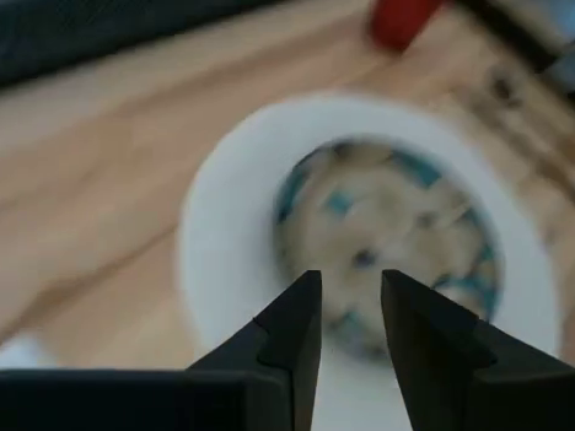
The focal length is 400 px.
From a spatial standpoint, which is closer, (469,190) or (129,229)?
(129,229)

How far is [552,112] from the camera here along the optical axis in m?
0.528

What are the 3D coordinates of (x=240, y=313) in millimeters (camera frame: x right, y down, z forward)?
(-35, 74, 300)

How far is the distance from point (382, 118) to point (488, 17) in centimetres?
33.3

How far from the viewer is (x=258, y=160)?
36.5 cm

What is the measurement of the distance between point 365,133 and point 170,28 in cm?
22.6

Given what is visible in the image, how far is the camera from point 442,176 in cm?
39.3

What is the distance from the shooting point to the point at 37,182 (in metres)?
0.309

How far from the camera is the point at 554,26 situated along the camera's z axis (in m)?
0.614

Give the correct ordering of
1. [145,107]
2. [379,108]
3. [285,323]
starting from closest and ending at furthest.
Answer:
[285,323] < [145,107] < [379,108]

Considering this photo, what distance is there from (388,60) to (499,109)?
160 millimetres

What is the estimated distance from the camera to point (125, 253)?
0.301 meters

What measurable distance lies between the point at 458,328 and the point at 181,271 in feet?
0.856

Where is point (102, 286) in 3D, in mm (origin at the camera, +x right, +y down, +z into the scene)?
(-129, 50, 287)

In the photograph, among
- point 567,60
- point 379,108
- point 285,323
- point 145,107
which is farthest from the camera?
point 567,60

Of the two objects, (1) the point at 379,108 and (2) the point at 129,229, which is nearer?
(2) the point at 129,229

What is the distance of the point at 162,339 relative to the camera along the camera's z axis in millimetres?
281

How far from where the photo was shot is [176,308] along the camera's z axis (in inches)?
11.49

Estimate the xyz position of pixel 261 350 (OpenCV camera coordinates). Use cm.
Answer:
(-0.4, 2.1, 6.3)

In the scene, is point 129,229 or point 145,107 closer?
point 129,229

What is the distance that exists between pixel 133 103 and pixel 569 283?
0.466 meters

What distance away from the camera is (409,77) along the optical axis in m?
0.481

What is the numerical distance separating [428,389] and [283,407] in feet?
0.113
